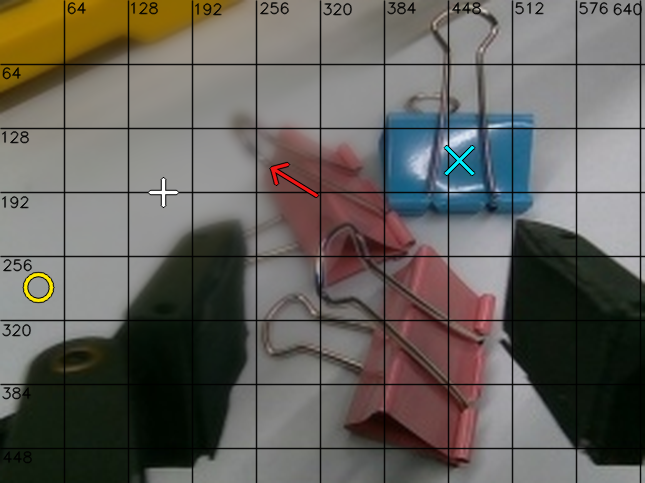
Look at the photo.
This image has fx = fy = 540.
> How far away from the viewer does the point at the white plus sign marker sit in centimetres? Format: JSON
{"estimate_cm": 16.5}
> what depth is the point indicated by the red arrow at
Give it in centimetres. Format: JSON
{"estimate_cm": 16.0}
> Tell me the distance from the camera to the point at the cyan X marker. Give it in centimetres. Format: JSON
{"estimate_cm": 15.2}
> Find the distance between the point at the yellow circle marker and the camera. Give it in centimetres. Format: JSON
{"estimate_cm": 14.6}
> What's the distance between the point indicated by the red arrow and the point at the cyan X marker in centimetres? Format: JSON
{"estimate_cm": 5.4}
